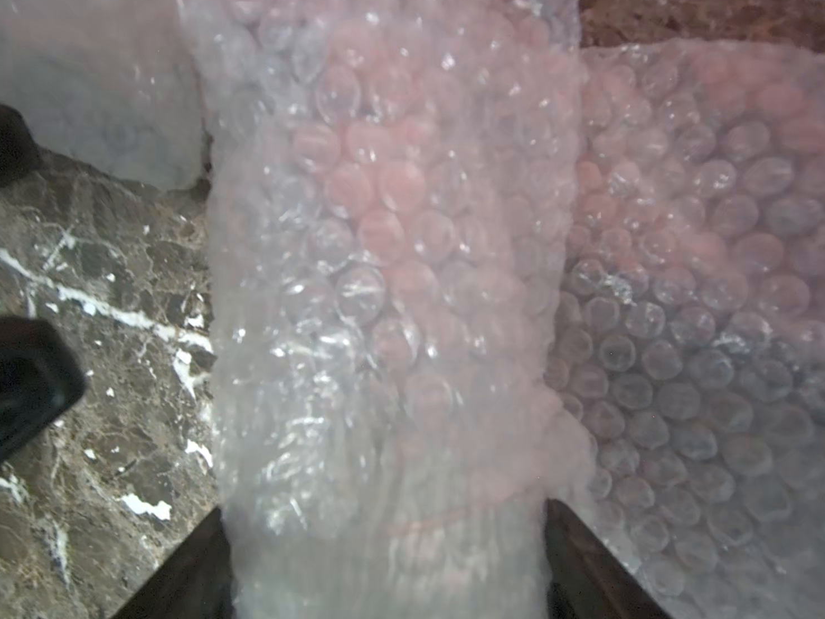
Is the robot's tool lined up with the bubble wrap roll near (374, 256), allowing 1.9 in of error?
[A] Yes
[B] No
[B] No
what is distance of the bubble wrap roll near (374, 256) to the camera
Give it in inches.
3 in
